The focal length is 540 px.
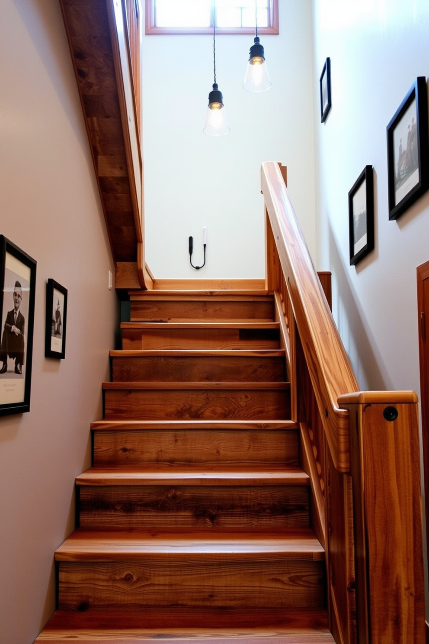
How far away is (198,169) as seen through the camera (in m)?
4.68

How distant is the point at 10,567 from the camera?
53.8 inches

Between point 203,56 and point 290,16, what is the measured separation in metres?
0.85

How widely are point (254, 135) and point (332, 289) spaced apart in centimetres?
184

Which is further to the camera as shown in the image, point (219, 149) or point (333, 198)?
point (219, 149)

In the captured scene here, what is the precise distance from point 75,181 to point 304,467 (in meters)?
1.44

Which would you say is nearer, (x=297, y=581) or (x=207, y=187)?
(x=297, y=581)

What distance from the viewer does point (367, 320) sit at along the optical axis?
2.65 meters

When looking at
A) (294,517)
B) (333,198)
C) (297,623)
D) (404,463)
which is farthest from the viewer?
(333,198)

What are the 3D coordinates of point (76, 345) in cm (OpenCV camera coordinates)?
(-54, 9, 210)

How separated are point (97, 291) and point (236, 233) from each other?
2332 mm

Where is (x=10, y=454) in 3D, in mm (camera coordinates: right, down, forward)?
(-533, 346, 1397)

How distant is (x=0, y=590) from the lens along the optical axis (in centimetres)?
130

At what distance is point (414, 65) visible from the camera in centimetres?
198

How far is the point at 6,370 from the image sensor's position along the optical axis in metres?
1.36

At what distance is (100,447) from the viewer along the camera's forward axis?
225cm

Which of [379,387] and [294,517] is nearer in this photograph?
[294,517]

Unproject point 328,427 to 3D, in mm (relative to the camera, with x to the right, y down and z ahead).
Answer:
(268, 248, 1264)

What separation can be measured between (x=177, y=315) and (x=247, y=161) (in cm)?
205

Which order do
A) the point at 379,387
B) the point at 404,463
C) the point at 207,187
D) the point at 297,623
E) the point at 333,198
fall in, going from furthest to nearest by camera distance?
the point at 207,187 > the point at 333,198 > the point at 379,387 > the point at 297,623 > the point at 404,463

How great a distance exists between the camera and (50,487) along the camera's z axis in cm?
170

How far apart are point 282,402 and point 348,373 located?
3.84ft

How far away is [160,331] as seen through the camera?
2.97 metres
